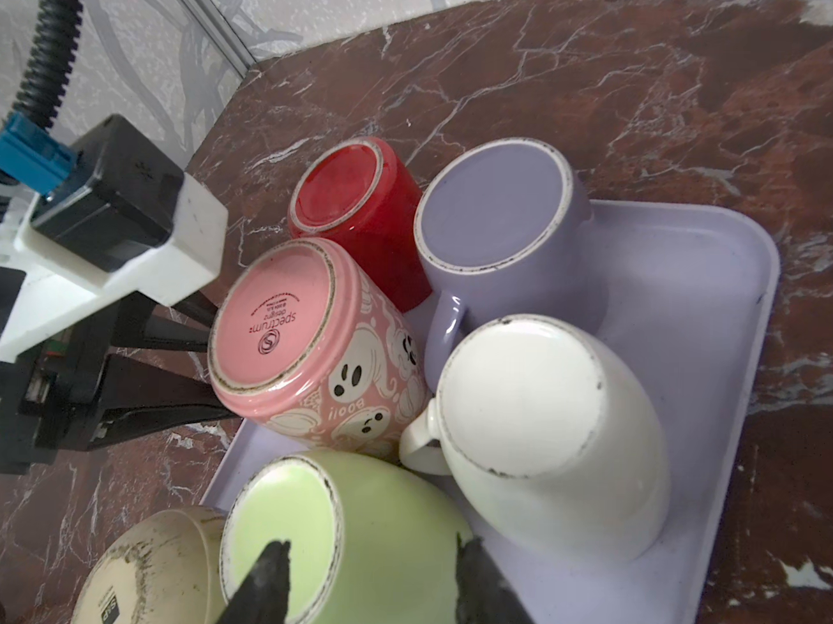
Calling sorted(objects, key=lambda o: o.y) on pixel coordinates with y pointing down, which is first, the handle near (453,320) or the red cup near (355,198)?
the red cup

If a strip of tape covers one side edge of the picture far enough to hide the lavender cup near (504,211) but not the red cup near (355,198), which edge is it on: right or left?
right

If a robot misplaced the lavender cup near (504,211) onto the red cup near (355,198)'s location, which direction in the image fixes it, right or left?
right

